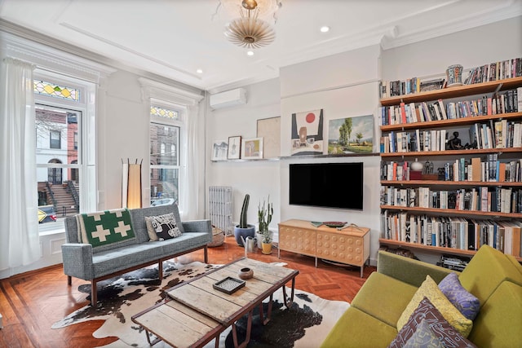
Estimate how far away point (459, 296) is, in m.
1.31
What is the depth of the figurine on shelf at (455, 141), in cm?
293.2
